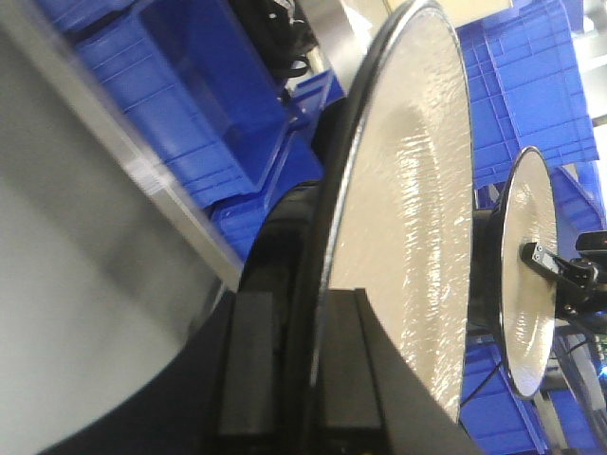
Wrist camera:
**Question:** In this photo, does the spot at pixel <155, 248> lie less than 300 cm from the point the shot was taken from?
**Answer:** Yes

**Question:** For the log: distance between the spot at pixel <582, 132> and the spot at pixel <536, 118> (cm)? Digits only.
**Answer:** 11.5

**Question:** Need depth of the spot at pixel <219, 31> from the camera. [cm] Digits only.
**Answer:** 112.1

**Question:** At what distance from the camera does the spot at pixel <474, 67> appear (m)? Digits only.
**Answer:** 1.084

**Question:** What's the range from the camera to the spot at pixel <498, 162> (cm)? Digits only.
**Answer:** 123.0

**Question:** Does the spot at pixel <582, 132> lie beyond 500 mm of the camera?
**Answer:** Yes

